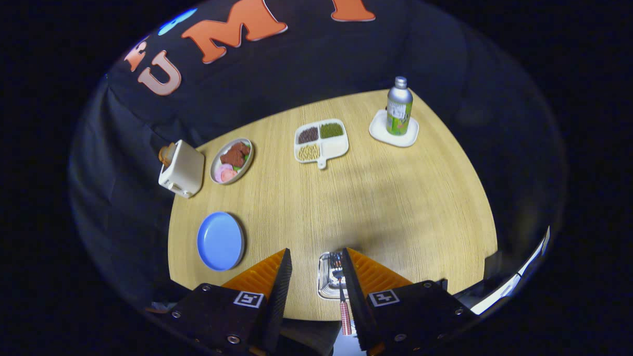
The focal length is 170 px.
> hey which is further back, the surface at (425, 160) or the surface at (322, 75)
The surface at (322, 75).
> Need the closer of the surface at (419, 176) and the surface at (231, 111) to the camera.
Looks like the surface at (419, 176).
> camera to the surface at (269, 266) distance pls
10.7 cm, roughly.
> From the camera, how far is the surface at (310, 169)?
About 46.0 cm from the camera.
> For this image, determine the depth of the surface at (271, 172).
It's about 50.1 cm away.
